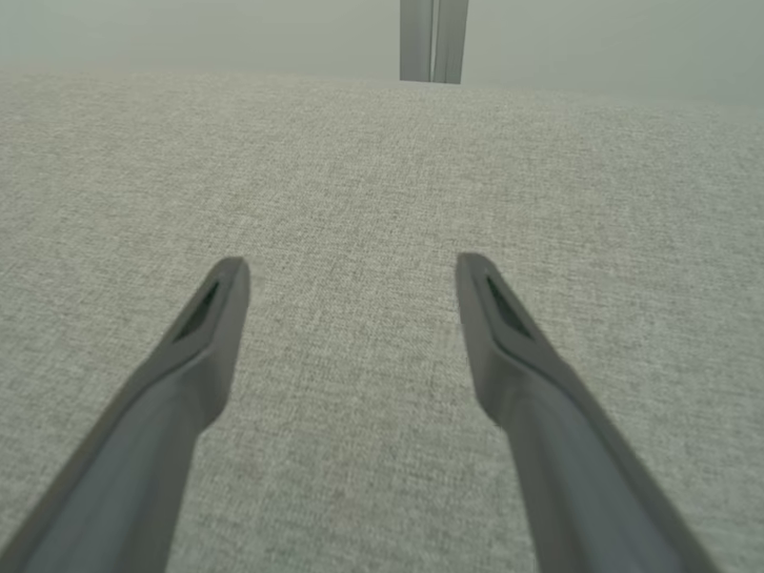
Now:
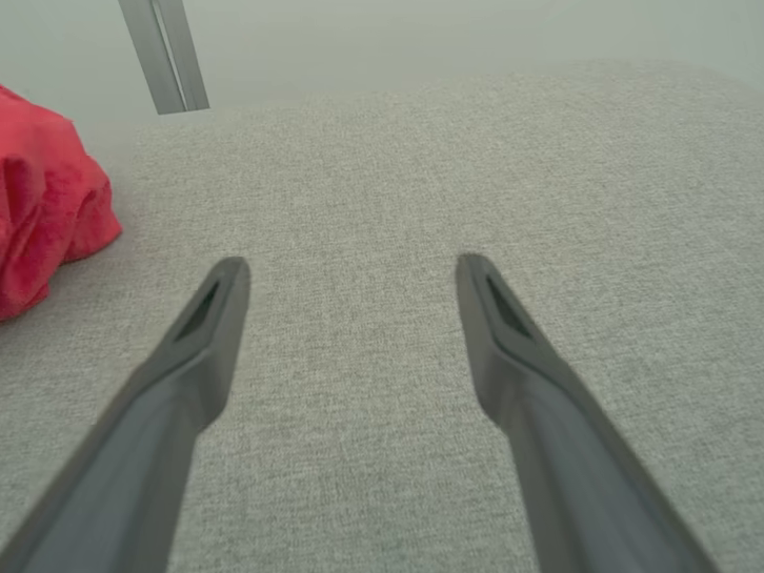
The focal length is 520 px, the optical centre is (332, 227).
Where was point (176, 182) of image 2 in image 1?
[520, 198]
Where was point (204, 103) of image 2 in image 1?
[455, 75]
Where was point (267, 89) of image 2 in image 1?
[538, 73]
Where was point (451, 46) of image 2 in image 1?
out of view
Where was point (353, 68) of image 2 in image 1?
[660, 69]
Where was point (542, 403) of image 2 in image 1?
on the gripper
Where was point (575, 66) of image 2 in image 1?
out of view
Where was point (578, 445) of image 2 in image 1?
on the gripper
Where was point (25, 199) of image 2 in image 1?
moved
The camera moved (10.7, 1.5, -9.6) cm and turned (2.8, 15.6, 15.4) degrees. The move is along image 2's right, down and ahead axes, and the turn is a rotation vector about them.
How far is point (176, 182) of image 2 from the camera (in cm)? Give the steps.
Same point in image 1: (520, 198)
Lens distortion: small
Without the rotation = (520, 198) rotated by (-2.8, -15.6, -15.4) degrees = (362, 196)
Parallax in x = 362 - 176 = 186 px
Pixels from centre = 362 - 332 = 30 px
Depth = (focal length · move right - pixels from centre · move ahead) / parallax = (520 · 10.7 - 30 · (-9.6)) / 186 = (5564 - (-288)) / 186 = 5852 / 186 = 31.5 cm
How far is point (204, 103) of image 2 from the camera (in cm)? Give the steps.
Same point in image 1: (455, 75)
Lens distortion: small
Without the rotation = (455, 75) rotated by (-2.8, -15.6, -15.4) degrees = (272, 97)
Parallax in x = 272 - 204 = 68 px
Pixels from centre = 272 - 332 = -60 px
Depth = (focal length · move right - pixels from centre · move ahead) / parallax = (520 · 10.7 - (-60) · (-9.6)) / 68 = (5564 - 576) / 68 = 4988 / 68 = 73.4 cm
